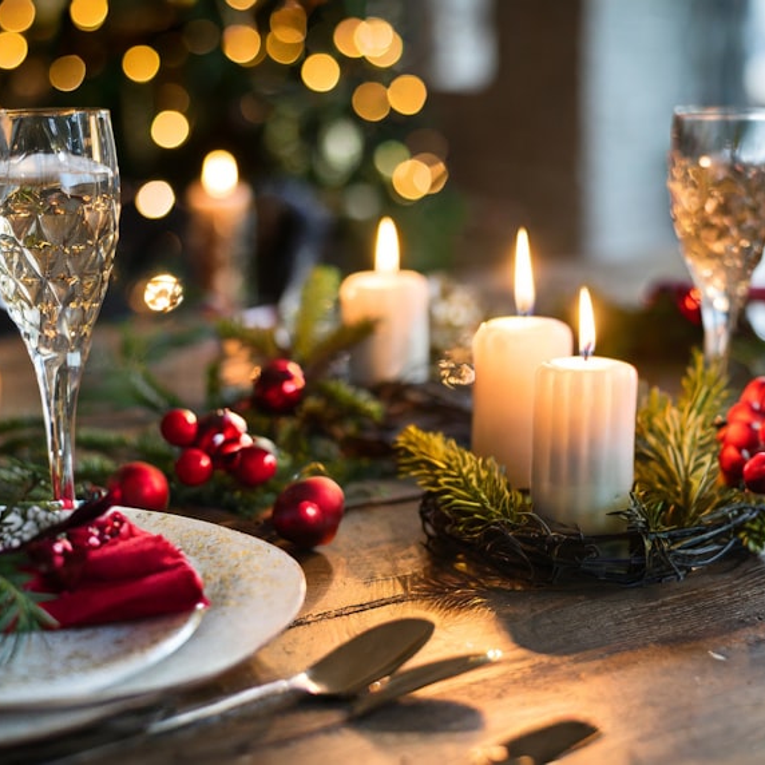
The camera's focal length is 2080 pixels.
Ranking the cutlery on table located at (320,676) and the lit candle in background located at (512,373) by distance from the camera, which comes out farther? The lit candle in background.
Figure out whether the candle flame located at (523,274) or pixel (64,611) is nearer the camera. Pixel (64,611).
How much deeper does pixel (400,296) sit in the image than pixel (710,618)? A rough figure will do. 34cm.
Depth estimate for the champagne glass stem located at (59,419), please. A rough figure will do. 105cm.
Tell me the distance from the viewpoint to pixel (417,448). A rough figure will do. 109cm.
